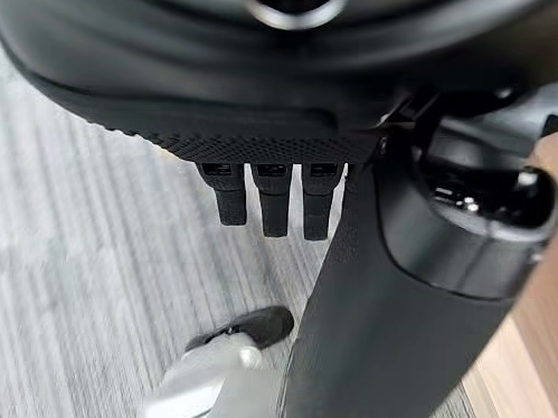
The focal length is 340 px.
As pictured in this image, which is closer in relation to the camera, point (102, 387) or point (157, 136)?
point (157, 136)

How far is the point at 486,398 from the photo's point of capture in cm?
55.5

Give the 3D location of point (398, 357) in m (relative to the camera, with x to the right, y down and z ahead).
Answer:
(0.025, 0.031, 0.068)

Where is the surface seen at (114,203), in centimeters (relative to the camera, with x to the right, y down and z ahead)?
(-30.3, -0.8, 65.4)

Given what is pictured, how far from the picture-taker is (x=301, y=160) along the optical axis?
0.089 meters

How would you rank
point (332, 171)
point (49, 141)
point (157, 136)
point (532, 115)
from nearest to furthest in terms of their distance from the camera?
point (532, 115) → point (157, 136) → point (332, 171) → point (49, 141)

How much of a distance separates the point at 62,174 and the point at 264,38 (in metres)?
0.732

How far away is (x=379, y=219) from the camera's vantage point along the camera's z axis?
0.061 m

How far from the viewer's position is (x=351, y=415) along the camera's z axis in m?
0.085

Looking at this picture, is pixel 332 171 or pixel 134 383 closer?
pixel 332 171

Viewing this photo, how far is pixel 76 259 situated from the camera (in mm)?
617

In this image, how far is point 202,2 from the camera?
4.5 centimetres

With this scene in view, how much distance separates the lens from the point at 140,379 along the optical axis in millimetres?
568

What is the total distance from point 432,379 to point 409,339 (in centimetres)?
1.3

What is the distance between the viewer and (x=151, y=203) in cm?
66.0

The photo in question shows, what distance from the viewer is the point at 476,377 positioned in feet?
1.853

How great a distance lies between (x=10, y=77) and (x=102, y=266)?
0.427 meters

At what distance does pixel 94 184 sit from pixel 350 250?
2.275 ft

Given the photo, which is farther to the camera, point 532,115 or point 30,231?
point 30,231

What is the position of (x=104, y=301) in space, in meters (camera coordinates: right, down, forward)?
(-0.297, 0.159, 0.600)

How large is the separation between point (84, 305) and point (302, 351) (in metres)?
0.614

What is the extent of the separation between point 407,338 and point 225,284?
587 millimetres

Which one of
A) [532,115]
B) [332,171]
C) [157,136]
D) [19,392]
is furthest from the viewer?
[19,392]
